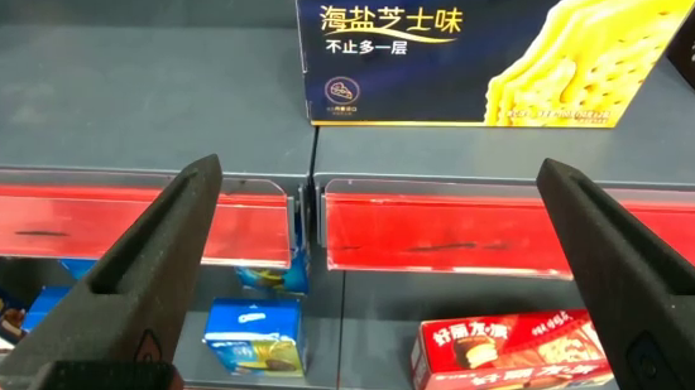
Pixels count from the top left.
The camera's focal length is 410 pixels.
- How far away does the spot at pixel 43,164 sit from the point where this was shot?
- About 8.2 inches from the camera.
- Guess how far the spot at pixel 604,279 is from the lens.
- Its depth is about 3.6 inches.
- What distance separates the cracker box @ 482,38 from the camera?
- 7.1 inches, roughly.
